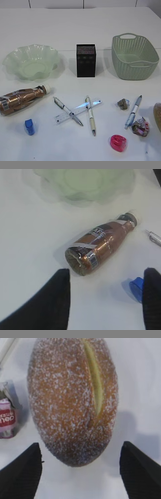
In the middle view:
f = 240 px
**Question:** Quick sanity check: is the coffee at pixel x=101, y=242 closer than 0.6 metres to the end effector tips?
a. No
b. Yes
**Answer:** b

